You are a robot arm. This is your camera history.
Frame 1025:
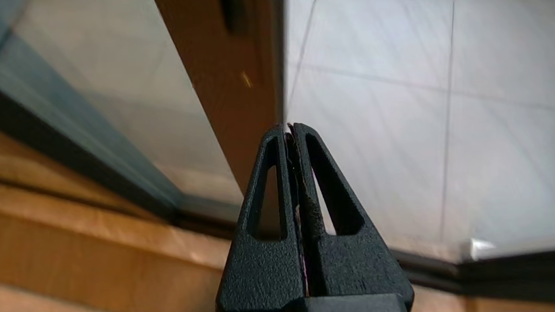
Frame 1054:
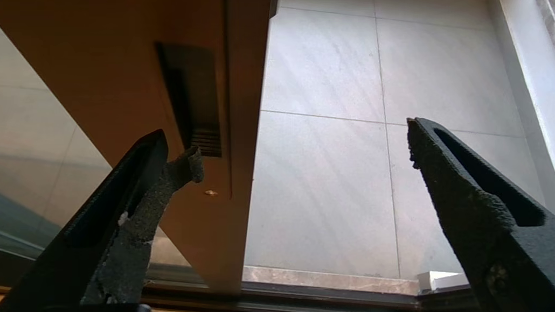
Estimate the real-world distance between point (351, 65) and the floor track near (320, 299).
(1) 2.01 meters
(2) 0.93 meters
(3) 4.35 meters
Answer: (2) 0.93 meters
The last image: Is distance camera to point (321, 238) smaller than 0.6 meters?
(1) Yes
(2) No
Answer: (2) No
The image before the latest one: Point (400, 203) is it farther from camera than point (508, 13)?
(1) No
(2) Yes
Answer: (1) No
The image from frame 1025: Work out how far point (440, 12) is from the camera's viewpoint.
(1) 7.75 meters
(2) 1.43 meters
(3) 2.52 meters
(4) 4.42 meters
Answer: (2) 1.43 meters
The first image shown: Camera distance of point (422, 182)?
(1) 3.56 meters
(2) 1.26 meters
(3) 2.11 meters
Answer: (2) 1.26 meters
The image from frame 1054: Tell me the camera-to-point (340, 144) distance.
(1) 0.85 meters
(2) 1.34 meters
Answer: (2) 1.34 meters
